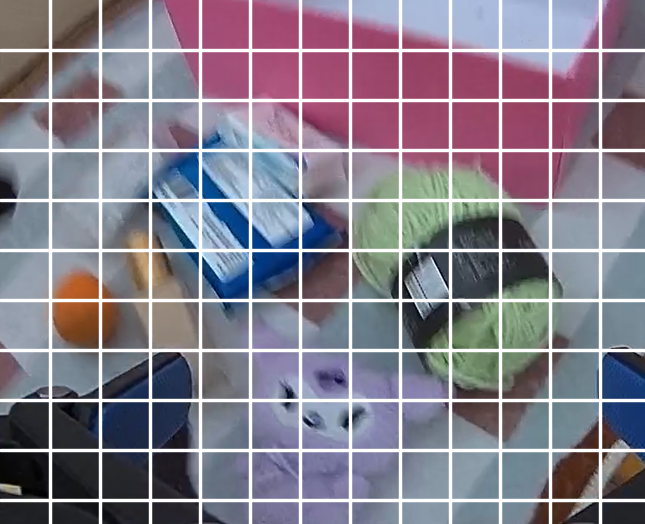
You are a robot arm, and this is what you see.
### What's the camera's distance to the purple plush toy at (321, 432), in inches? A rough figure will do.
11 inches

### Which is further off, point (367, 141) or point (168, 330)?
Point (367, 141)

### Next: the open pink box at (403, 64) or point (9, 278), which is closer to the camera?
The open pink box at (403, 64)

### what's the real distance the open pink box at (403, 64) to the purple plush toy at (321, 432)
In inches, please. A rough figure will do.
8 inches

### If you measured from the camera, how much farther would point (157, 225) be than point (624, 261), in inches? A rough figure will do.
3 inches

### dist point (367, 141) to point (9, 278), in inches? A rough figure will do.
10 inches

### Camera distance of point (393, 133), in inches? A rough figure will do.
15 inches

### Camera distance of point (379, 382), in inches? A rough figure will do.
11 inches

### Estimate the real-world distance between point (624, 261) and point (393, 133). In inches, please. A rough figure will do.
6 inches

